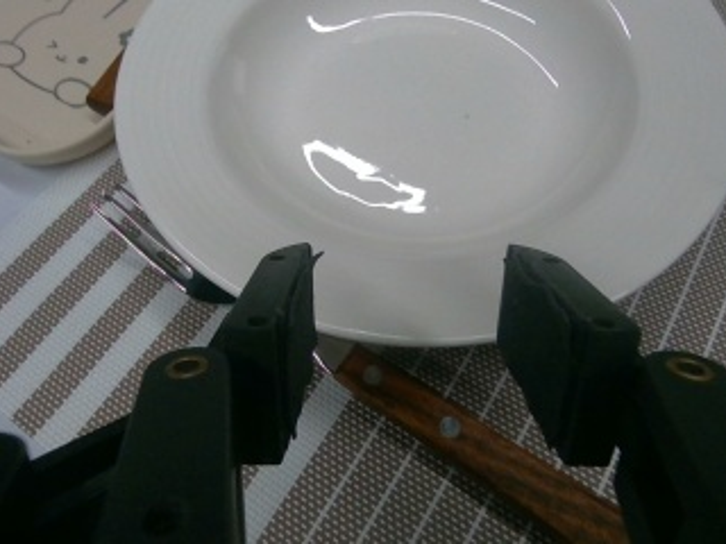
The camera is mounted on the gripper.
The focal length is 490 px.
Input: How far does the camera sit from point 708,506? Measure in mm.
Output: ~48 millimeters.
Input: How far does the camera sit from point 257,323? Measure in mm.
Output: ~76 millimeters.
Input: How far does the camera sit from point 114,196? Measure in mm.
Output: ~196 millimeters.
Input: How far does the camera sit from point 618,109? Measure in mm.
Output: ~171 millimeters.
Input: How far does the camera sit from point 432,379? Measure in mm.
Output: ~160 millimeters.
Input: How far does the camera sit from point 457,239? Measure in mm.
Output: ~168 millimeters.
